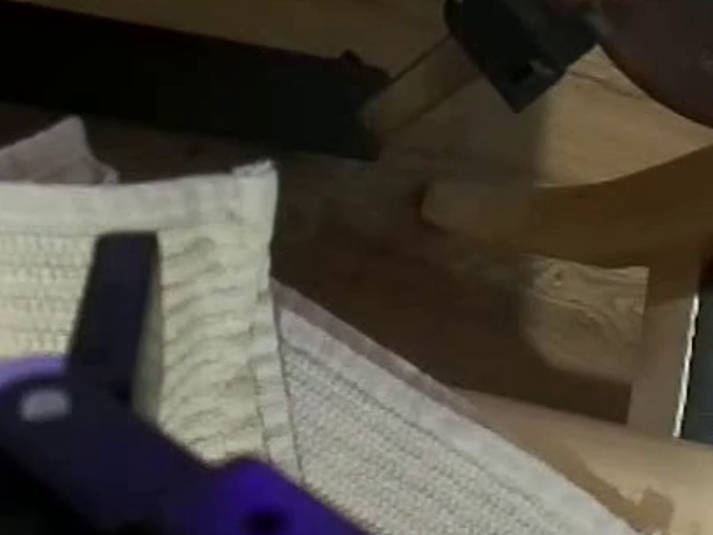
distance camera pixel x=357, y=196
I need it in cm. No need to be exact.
115 cm
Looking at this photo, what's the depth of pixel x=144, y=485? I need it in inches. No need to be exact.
4 in
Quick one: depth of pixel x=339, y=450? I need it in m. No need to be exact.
0.31 m
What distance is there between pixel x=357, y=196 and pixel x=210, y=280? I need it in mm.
877 mm
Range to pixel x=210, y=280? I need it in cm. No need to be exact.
28 cm
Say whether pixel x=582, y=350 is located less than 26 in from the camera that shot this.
no
